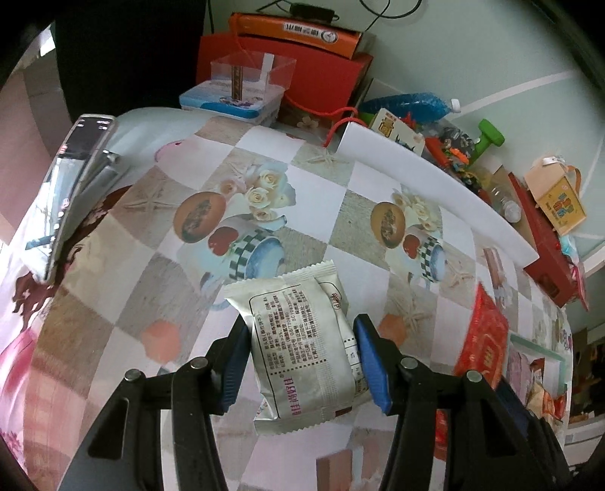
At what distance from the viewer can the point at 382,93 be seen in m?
0.41

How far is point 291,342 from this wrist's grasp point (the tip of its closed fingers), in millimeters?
38

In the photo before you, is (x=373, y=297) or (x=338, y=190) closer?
(x=373, y=297)

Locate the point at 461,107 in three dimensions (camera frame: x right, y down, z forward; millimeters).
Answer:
(371, -353, 354)

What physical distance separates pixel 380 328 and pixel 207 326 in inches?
5.05

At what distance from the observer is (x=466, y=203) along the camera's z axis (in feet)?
0.83

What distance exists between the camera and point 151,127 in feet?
0.71

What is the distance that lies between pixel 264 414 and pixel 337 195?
0.19 metres

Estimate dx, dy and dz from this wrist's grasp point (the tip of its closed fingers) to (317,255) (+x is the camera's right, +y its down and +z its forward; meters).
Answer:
(0.012, -0.038, 0.054)

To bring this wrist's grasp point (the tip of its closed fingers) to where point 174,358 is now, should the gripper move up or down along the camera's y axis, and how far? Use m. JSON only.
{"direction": "down", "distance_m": 0.030}

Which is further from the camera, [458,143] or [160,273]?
[458,143]

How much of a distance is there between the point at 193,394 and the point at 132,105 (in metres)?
0.41

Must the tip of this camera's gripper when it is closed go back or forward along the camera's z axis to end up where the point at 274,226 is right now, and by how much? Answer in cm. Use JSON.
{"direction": "forward", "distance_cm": 5.7}

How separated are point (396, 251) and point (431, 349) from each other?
3.78 inches

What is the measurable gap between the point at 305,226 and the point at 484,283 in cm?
22.9

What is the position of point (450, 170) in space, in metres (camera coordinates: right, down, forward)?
(0.274, -0.164, 0.340)

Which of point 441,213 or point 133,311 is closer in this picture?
point 133,311

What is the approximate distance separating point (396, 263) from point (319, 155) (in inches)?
5.38

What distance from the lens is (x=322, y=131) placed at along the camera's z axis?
368 mm

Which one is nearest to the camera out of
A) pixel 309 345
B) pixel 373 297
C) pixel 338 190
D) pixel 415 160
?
pixel 309 345

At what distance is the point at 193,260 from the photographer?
6.24 inches

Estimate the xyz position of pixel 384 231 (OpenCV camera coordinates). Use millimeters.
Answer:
(78, -27, 209)

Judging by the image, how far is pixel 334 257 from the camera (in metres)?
0.19

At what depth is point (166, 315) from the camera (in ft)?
0.45

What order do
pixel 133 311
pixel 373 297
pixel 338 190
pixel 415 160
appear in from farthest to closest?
pixel 415 160 → pixel 338 190 → pixel 373 297 → pixel 133 311

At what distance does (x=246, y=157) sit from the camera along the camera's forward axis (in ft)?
0.69

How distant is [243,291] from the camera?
0.11 m
